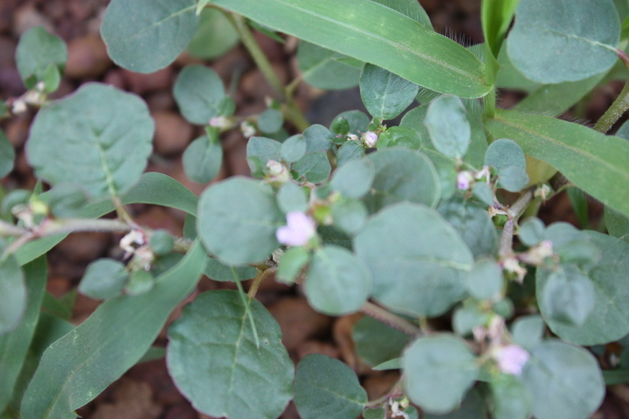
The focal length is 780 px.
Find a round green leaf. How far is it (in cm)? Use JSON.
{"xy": [92, 140], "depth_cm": 14.4}
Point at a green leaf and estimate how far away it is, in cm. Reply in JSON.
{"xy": [106, 343], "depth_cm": 15.4}
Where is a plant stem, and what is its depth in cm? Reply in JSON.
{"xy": [512, 222], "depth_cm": 15.7}
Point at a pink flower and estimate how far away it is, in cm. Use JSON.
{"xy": [296, 229], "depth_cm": 13.1}
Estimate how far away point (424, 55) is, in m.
0.167
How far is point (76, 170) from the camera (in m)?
0.144
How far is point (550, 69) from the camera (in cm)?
15.5
